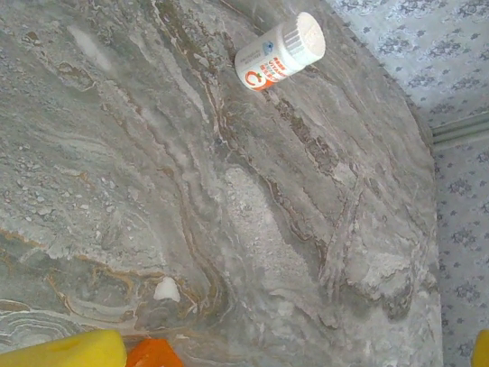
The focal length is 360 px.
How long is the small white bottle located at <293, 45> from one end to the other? About 3.5 in
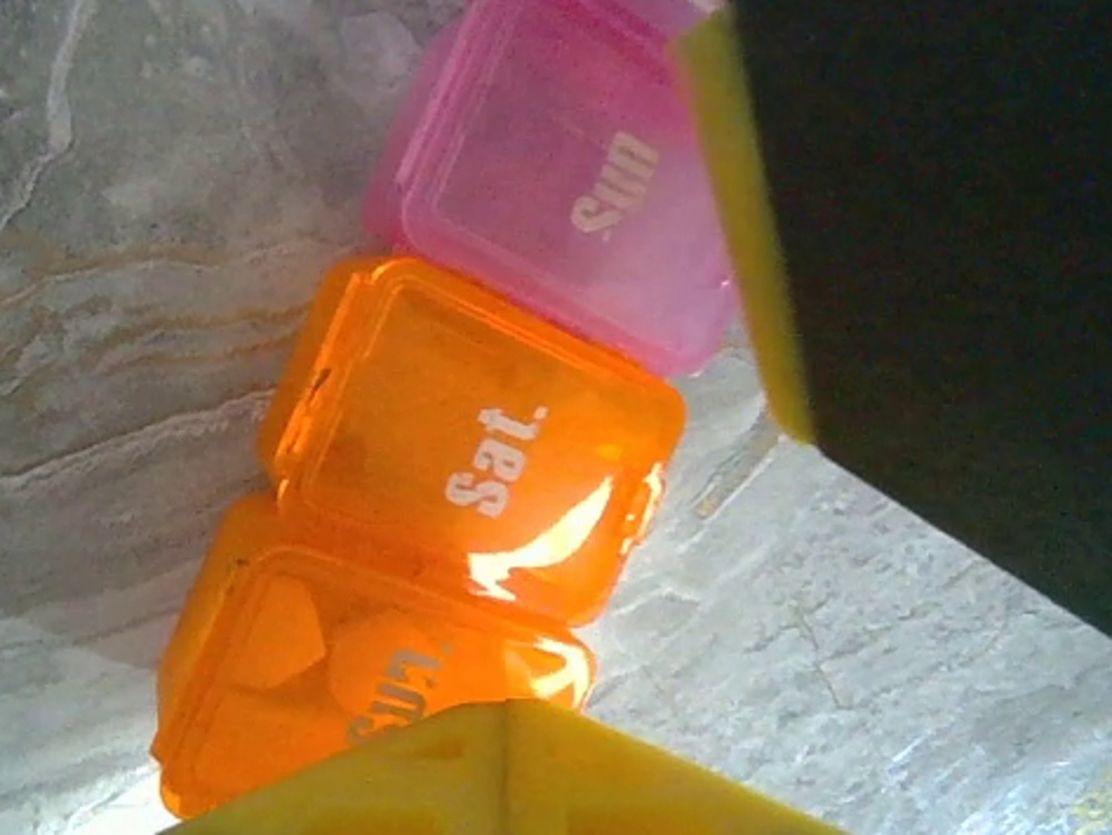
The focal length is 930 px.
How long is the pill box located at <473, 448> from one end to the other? About 1.7 in
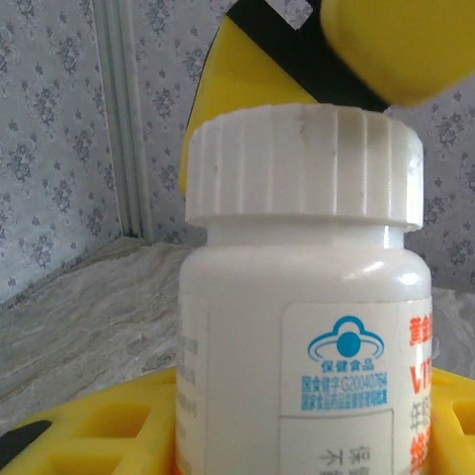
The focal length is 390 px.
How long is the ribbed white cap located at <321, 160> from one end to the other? About 1.4 in
